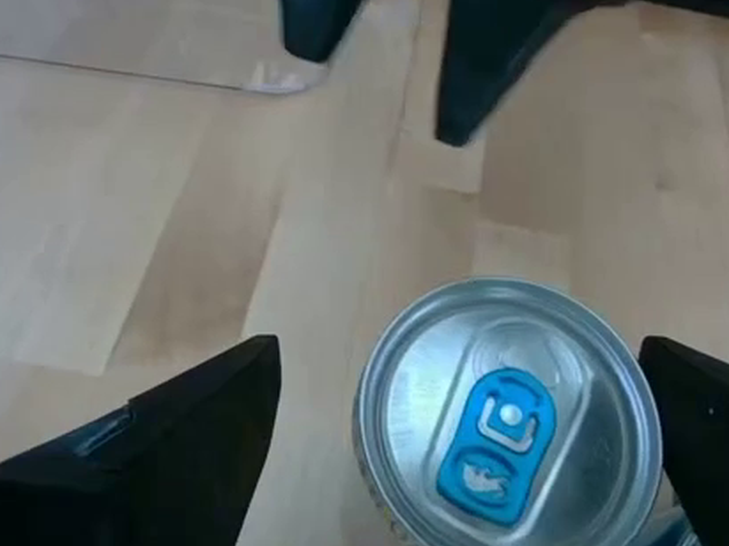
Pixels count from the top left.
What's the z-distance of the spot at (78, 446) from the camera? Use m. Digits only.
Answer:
0.066
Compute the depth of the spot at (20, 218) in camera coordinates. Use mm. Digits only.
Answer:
259
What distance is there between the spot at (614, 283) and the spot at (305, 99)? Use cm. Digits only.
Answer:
18.3
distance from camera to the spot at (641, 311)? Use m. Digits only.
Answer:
0.260
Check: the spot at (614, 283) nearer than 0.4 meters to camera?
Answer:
Yes
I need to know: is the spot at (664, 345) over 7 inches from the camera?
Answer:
No
